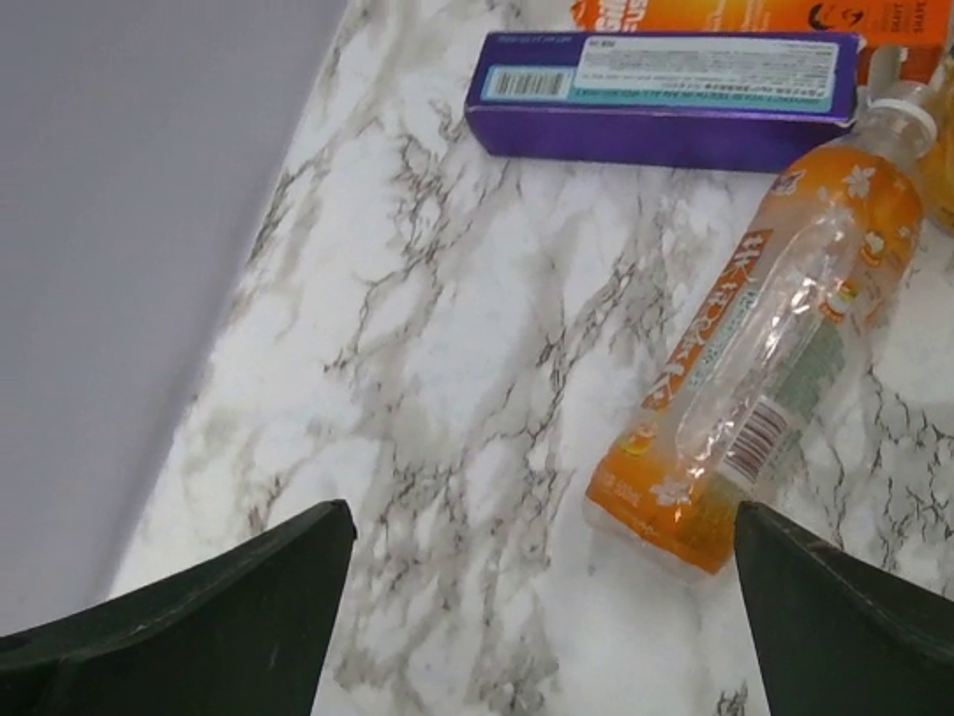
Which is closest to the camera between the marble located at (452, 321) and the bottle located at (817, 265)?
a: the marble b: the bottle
b: the bottle
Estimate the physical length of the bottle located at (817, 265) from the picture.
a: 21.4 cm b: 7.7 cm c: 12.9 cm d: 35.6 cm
a: 21.4 cm
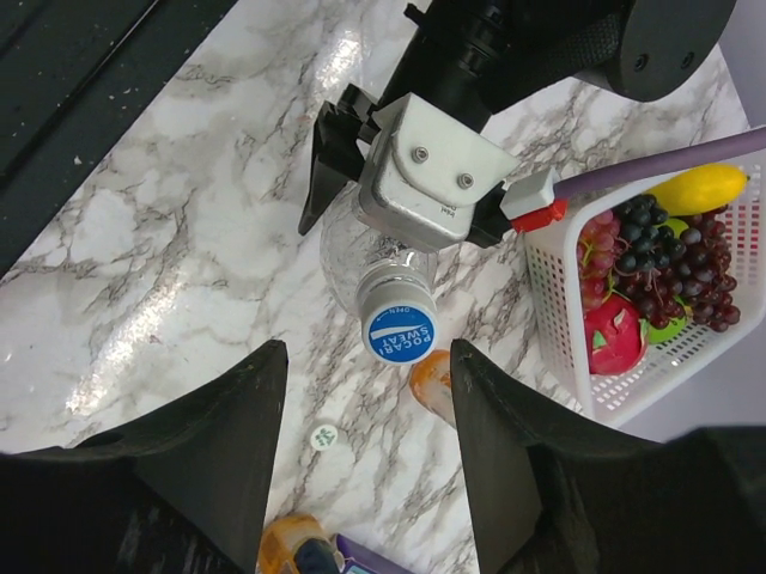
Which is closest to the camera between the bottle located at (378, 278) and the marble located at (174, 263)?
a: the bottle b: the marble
a: the bottle
